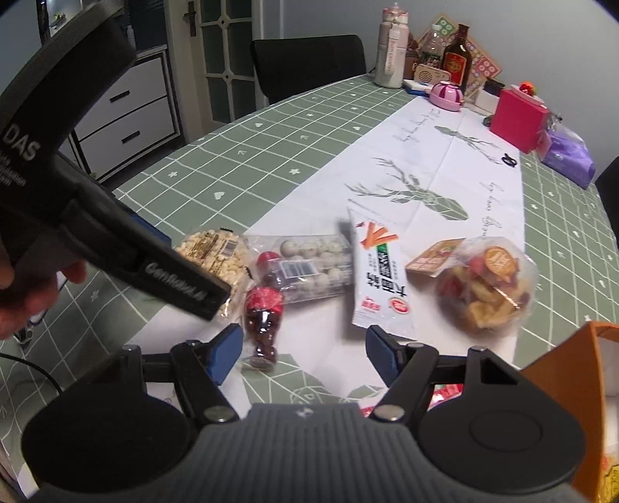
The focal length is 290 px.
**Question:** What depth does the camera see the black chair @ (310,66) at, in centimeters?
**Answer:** 65.3 cm

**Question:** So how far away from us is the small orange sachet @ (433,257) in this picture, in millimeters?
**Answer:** 258 mm

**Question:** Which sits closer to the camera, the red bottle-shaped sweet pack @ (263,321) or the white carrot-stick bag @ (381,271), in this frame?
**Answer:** the red bottle-shaped sweet pack

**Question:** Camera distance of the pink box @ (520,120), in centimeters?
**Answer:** 46.3 cm

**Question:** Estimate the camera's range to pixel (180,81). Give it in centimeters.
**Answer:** 147.8 cm

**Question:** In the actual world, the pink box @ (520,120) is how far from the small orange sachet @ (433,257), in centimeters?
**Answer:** 52.6 cm

